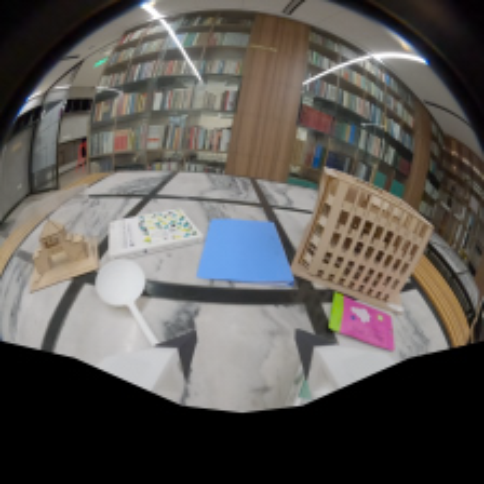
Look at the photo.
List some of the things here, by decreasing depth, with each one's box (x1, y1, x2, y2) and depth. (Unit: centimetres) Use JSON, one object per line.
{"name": "blue folder", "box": [311, 145, 322, 169], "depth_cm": 208.2}
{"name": "white book", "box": [147, 125, 162, 149], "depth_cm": 170.4}
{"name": "blue folder", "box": [197, 218, 294, 285], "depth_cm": 54.7}
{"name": "white book", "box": [108, 210, 203, 257], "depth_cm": 51.5}
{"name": "wooden building model", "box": [292, 169, 432, 309], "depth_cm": 38.7}
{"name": "pink packet", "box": [328, 292, 395, 350], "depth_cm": 36.0}
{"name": "white spoon", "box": [95, 259, 158, 346], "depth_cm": 34.1}

